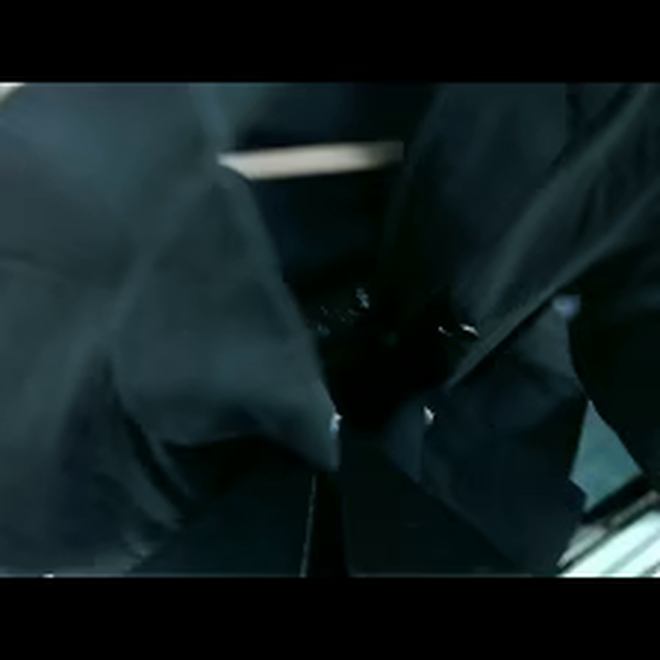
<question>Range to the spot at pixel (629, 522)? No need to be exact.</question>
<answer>About 59 cm.</answer>
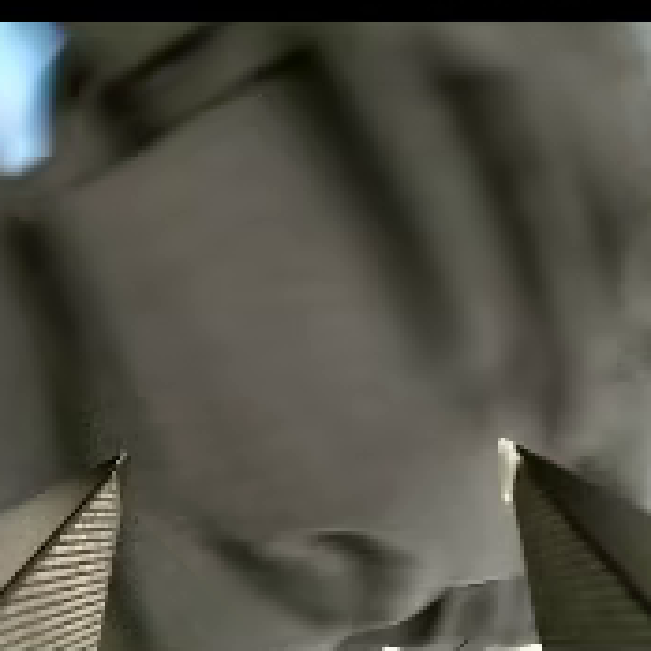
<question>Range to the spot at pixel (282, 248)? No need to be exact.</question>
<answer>About 30 cm.</answer>
